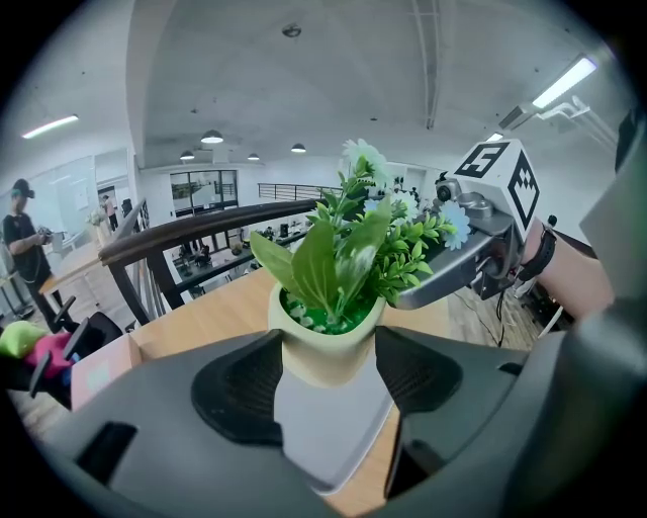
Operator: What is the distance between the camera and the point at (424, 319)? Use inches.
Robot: 18.6 inches
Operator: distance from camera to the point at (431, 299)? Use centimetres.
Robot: 9.9 centimetres
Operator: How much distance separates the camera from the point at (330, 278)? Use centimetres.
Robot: 9.7 centimetres
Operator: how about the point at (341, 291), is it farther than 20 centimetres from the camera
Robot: no
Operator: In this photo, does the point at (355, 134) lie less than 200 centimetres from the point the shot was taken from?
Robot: no
